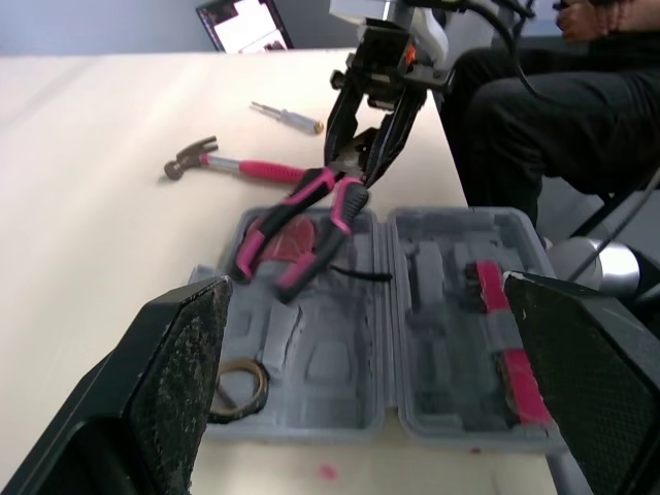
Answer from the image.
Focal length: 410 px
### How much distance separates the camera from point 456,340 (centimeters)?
26.0 cm.

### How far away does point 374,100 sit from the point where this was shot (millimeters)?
284 mm.

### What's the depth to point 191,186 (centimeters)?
42.1 cm.

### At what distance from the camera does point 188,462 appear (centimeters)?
7.2 cm.

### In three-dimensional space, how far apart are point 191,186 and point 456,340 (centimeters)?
30.6 cm.

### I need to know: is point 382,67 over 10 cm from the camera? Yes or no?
Yes.

